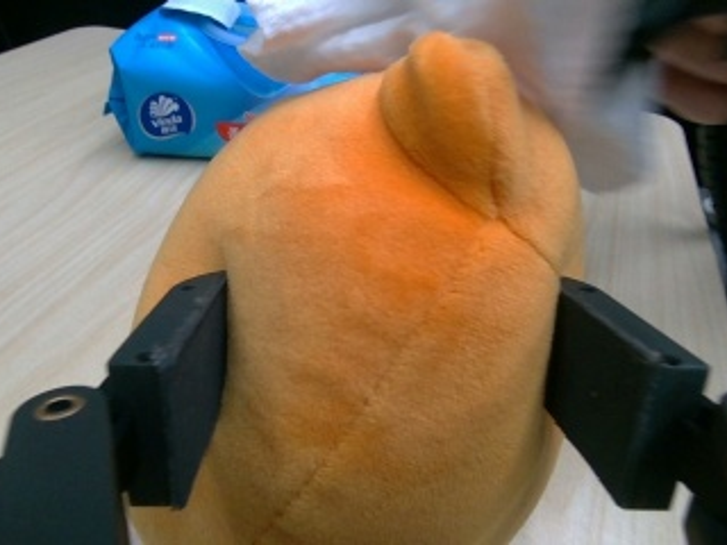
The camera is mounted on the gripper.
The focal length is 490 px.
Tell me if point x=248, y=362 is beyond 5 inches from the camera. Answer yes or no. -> No.
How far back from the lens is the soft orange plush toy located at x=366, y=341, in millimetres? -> Approximately 74 millimetres.
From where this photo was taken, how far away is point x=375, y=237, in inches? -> Roughly 3 inches.
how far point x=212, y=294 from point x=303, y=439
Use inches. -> I get 1 inch.
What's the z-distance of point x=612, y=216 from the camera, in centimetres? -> It's about 29 centimetres away.
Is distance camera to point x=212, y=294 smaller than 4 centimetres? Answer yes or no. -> No.
